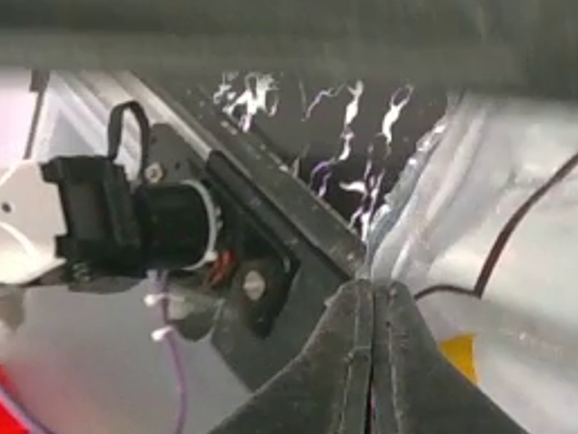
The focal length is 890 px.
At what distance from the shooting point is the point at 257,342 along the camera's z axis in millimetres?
633

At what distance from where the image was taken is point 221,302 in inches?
25.97

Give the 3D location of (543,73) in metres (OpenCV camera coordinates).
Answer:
(0.019, -0.011, 0.063)

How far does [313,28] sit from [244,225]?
56.2 centimetres

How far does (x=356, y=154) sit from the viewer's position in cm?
54.3

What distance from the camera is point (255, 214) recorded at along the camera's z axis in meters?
0.626

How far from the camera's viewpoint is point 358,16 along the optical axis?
0.224 feet

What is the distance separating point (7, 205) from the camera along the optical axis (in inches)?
21.02

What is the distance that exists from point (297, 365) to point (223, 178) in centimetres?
55.3

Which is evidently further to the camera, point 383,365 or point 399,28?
point 383,365

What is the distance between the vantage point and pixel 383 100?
1.710 ft

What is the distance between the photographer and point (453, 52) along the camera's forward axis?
65mm

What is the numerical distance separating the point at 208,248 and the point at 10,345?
43.0 cm

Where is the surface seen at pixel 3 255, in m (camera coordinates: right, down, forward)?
(-0.163, 0.021, 0.528)

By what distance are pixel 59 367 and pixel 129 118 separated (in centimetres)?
28.4

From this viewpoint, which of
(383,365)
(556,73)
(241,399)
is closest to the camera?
(556,73)

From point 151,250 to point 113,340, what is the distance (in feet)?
0.689

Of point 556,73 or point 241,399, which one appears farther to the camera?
point 241,399

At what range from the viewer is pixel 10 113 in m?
0.890

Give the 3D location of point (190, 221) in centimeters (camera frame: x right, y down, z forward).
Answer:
(-6.8, 0.3, 63.4)

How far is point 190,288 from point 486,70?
24.97 inches

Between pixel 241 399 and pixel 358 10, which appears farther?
pixel 241 399

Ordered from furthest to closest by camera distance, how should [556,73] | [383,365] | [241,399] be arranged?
[241,399] → [383,365] → [556,73]
